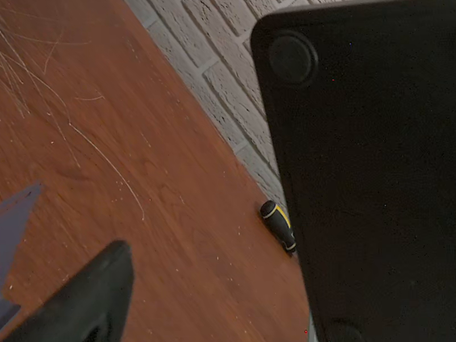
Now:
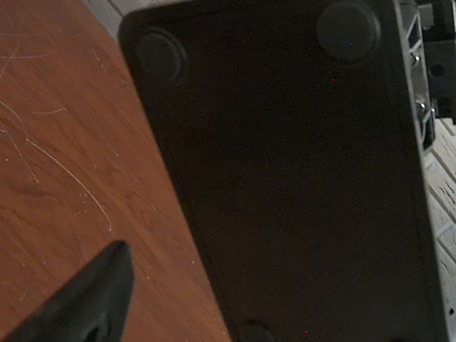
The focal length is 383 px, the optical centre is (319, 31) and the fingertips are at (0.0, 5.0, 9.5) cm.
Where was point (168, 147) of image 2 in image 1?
[284, 147]
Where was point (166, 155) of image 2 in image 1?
[280, 155]
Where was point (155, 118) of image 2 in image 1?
[277, 118]
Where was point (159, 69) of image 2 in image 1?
[288, 71]
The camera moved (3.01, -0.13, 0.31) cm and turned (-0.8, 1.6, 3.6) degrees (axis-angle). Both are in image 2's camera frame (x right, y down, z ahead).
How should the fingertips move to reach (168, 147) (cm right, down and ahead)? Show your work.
Match in image 1: (284, 147)
Lens distortion: small
Without the rotation = (284, 147) rotated by (0.8, -1.6, -3.6) degrees = (281, 144)
Shift in x = 281 - 168 = 113 px
Pixels from centre = 281 - 319 = -38 px
Depth = (focal length · move right - pixels from centre · move ahead) / shift = (383 · 3.01 - (-38) · 0.31) / 113 = (1152.83 - (-11.78)) / 113 = 1164.61 / 113 = 10.3 cm
Right of the camera ≈ -4.0 cm
Down from the camera ≈ 2.9 cm
From the fingertips = (right, down, depth) - fingertips = (-4.0, 2.9, 10.3) - (0.0, 5.0, 9.5) = (-4.0, -2.1, 0.8) cm
Is that point where the fingertips would close? no
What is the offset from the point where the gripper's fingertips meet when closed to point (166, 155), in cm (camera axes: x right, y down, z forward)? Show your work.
Match in image 1: (280, 155)
Lens distortion: small
Without the rotation = (280, 155) rotated by (0.8, -1.6, -3.6) degrees = (277, 152)
Shift in x = 277 - 166 = 111 px
Pixels from centre = 277 - 319 = -42 px
Depth = (focal length · move right - pixels from centre · move ahead) / shift = (383 · 3.01 - (-42) · 0.31) / 111 = (1152.83 - (-13.02)) / 111 = 1165.85 / 111 = 10.5 cm
Right of the camera ≈ -4.2 cm
Down from the camera ≈ 3.2 cm
From the fingertips = (right, down, depth) - fingertips = (-4.2, 3.2, 10.5) - (0.0, 5.0, 9.5) = (-4.2, -1.8, 1.0) cm
Is that point where the fingertips would close? no
